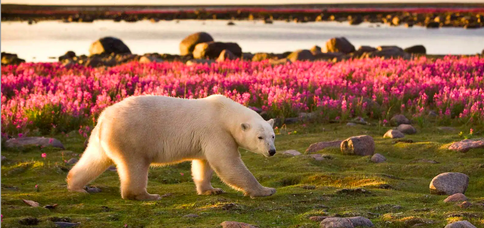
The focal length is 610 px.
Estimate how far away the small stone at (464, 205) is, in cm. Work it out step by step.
Opposite edges: (458, 206), (471, 202)
True size ≈ 14.3 cm
Apparent size = √((471 - 458)² + (206 - 202)²) = 14 px
Distance = focal length · true size / apparent size = 610 · 14.3 / 14 = 623.1 cm
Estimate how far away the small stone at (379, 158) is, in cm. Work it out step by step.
Opposite edges: (370, 158), (386, 159)
True size ≈ 27.8 cm
Apparent size = √((386 - 370)² + (159 - 158)²) = 16 px
Distance = focal length · true size / apparent size = 610 · 27.8 / 16 = 1059.9 cm
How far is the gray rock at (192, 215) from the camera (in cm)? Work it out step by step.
Opposite edges: (183, 215), (199, 215)
True size ≈ 16.8 cm
Apparent size = 199 - 183 = 16 px
Distance = focal length · true size / apparent size = 610 · 16.8 / 16 = 640.5 cm
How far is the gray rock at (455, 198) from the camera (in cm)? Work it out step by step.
Opposite edges: (443, 200), (467, 198)
True size ≈ 28.9 cm
Apparent size = √((467 - 443)² + (200 - 198)²) = 24 px
Distance = focal length · true size / apparent size = 610 · 28.9 / 24 = 734.5 cm
